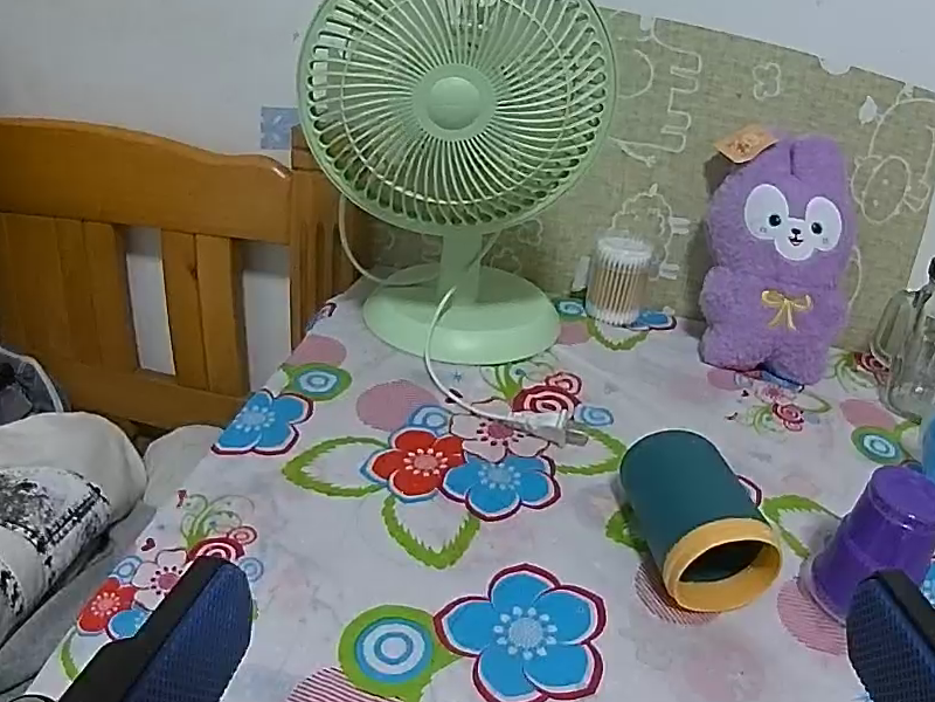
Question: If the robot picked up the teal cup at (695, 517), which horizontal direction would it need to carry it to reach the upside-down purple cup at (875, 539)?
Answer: right

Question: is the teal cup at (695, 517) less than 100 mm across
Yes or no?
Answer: Yes.

